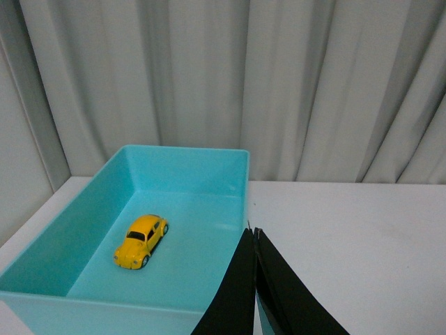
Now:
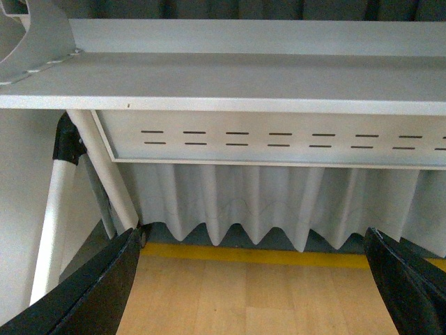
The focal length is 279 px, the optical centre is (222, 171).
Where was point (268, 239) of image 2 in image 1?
hidden
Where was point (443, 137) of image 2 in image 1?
out of view
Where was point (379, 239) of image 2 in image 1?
on the gripper
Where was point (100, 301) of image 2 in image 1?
on the gripper
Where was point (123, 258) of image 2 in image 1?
on the gripper
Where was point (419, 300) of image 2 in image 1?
on the gripper
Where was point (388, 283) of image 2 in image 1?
on the gripper
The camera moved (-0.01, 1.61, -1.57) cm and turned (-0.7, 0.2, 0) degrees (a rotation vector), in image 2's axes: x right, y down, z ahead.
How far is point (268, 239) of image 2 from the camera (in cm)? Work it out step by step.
In image 1: hidden, so can't triangulate
Estimated depth ~ 83.4 cm
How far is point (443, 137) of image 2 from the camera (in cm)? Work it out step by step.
In image 1: out of view, so can't triangulate
Estimated depth ~ 56.5 cm
